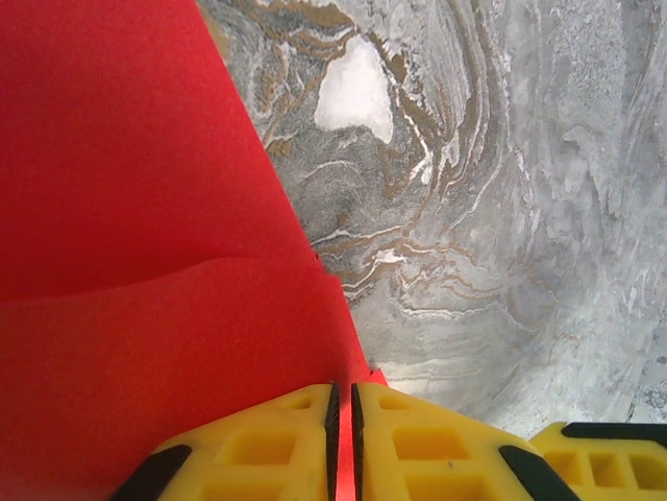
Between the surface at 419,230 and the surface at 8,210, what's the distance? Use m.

0.081

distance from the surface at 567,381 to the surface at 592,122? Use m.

0.166

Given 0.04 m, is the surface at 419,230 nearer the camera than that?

no

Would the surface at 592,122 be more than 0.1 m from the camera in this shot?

yes

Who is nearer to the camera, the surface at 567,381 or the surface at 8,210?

surface at 8,210

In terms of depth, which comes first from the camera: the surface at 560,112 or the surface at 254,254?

surface at 254,254

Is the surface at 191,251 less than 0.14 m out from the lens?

yes

